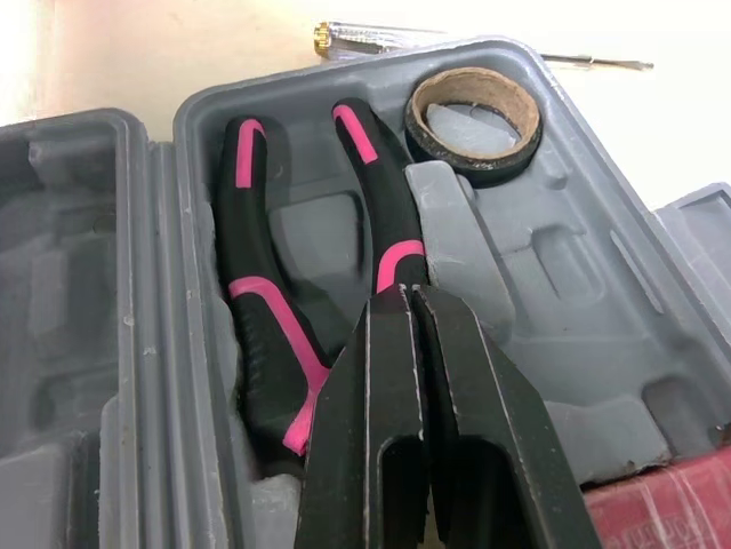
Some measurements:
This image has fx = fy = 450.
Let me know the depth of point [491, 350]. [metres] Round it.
Roughly 0.07 m.
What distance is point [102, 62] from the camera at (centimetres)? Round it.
16 cm.
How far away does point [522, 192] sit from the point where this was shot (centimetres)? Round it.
Close to 13 cm.
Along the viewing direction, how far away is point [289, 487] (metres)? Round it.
Somewhere near 0.08 m.
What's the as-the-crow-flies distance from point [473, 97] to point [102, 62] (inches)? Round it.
5 in or so.
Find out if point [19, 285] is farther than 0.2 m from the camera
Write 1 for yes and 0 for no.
0
